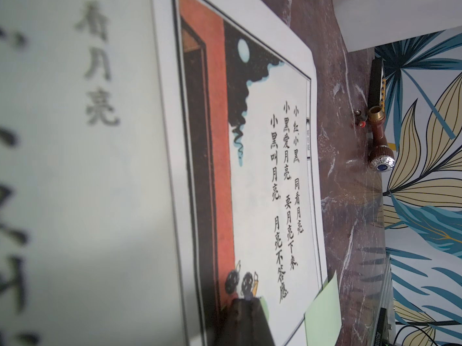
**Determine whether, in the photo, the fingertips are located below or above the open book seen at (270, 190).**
below

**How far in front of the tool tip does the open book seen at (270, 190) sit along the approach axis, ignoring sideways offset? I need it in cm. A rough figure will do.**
5

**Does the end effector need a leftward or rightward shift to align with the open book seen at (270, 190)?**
right

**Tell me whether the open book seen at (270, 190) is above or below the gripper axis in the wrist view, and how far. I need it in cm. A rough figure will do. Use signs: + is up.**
3

